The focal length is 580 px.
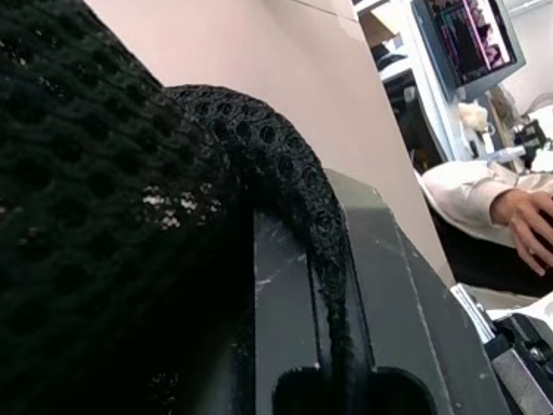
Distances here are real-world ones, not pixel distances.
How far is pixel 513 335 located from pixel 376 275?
0.13 m

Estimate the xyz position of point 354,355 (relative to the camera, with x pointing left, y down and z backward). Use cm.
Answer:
(-0.8, 1.5, -6.1)

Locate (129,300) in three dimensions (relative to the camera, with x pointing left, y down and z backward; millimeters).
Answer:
(16, 10, -61)

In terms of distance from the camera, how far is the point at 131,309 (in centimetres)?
6.2

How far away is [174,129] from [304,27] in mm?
510

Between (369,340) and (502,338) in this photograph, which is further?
(502,338)

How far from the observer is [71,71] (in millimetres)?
61

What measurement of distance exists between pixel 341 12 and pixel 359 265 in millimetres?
681

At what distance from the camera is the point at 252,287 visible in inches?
2.71

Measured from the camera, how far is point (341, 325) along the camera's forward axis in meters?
0.06

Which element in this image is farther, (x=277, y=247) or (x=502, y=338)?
(x=502, y=338)

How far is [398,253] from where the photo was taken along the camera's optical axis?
72 millimetres

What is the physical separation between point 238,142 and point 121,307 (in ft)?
0.09

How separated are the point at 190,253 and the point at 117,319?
11 millimetres

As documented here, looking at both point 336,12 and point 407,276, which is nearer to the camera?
point 407,276

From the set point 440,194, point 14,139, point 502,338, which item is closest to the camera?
point 14,139

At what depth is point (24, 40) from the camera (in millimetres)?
58

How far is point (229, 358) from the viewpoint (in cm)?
6.3

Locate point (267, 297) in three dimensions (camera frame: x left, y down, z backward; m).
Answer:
(0.001, 0.010, -0.064)

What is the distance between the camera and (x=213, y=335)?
0.213 feet

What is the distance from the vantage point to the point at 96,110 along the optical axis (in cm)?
6.1

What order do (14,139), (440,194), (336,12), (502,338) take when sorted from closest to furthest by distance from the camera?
1. (14,139)
2. (502,338)
3. (336,12)
4. (440,194)

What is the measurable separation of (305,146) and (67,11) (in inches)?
1.30
